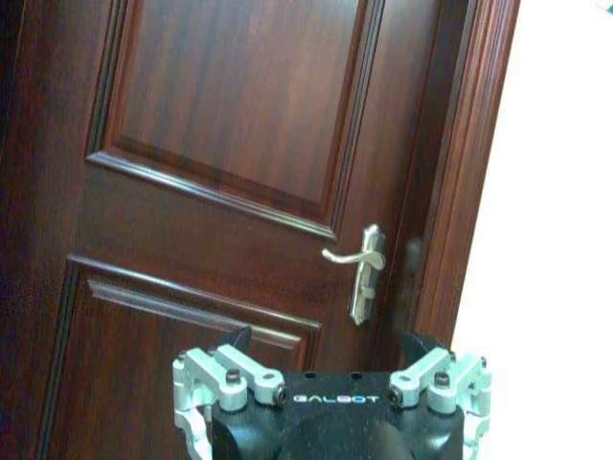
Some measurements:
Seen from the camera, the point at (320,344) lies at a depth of 597 mm.
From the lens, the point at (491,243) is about 541 mm away.
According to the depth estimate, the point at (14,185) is 496 mm from the camera.
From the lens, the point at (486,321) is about 548 mm away.
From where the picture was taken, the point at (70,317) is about 519 mm away.
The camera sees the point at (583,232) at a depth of 574 mm.
